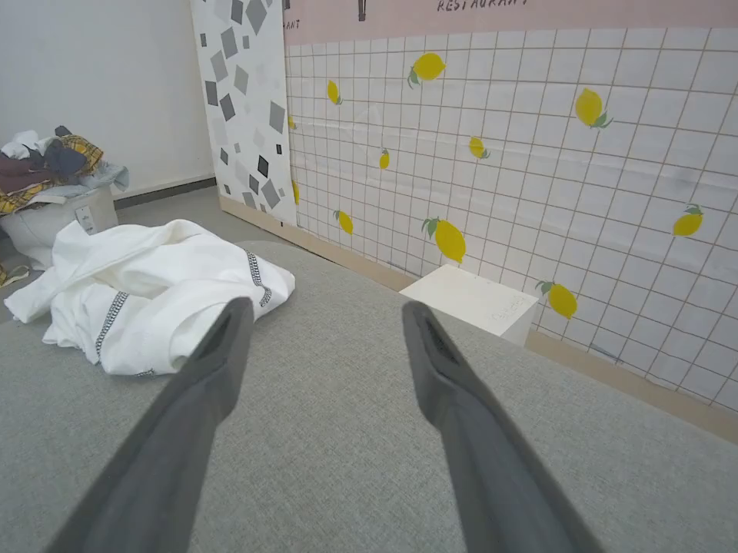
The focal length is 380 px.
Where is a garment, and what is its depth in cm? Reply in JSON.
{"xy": [153, 283], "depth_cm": 32.8}
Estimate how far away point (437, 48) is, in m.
0.744
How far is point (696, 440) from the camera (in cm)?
24.0
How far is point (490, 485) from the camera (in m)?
0.061
